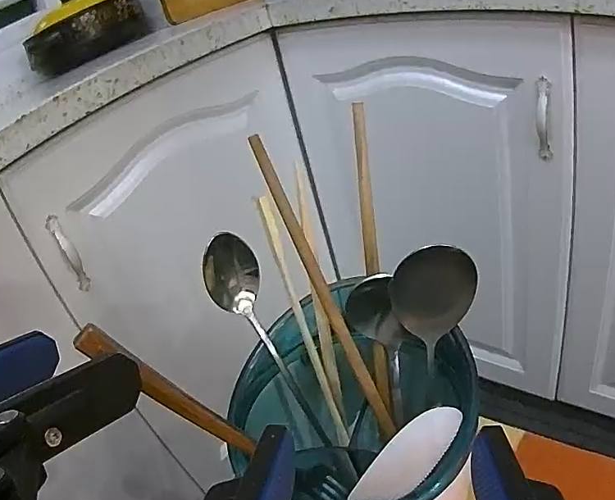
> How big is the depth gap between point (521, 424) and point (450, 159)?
14.5 centimeters
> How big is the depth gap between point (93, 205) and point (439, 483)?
40.8 centimeters
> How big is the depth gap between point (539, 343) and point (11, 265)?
24.4 centimeters
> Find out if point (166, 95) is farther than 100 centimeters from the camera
Nope
